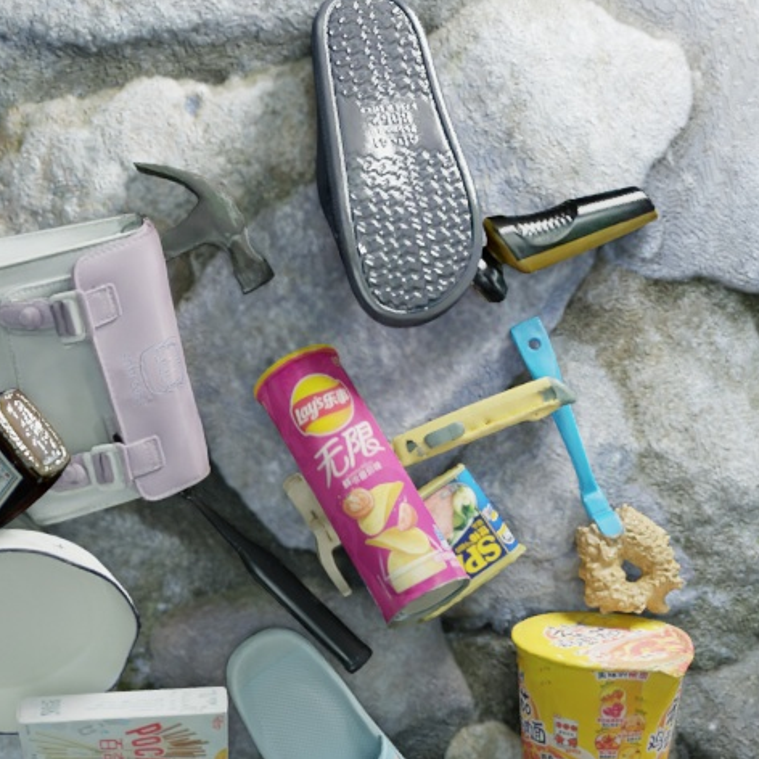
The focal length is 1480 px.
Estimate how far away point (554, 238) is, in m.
1.10
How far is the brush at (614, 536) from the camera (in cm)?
115.5
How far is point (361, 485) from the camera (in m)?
1.05
